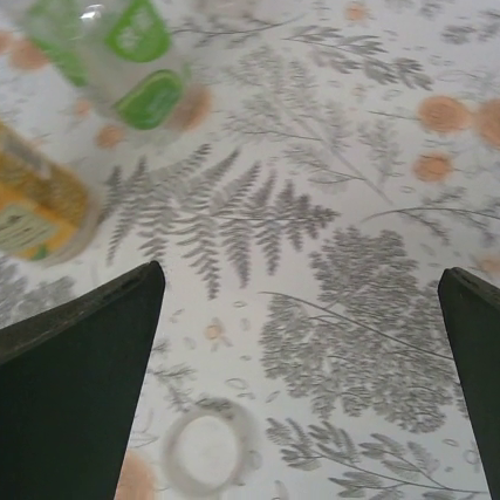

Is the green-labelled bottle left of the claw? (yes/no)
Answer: yes
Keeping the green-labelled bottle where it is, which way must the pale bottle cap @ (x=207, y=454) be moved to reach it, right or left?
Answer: left
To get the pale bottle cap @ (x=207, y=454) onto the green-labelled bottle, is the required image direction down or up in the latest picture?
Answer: up
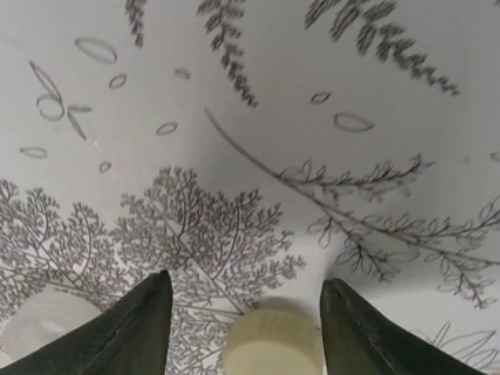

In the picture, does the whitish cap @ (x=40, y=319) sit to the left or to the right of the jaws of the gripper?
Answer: left
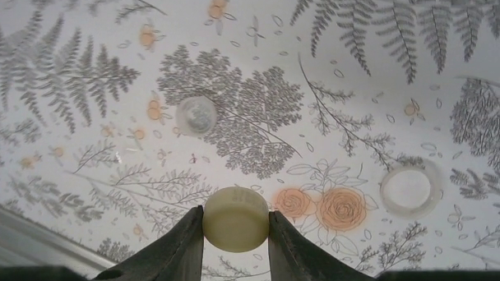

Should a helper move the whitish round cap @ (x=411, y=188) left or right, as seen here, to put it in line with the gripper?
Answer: left
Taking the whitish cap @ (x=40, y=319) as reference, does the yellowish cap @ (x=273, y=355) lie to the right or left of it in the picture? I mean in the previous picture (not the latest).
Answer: right
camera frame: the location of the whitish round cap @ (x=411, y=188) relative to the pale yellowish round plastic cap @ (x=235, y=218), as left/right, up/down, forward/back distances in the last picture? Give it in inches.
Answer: 5.4 inches to the right, then 0.3 inches up, then 4.6 inches forward
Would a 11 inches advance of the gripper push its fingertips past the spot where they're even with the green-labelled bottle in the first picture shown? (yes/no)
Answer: yes
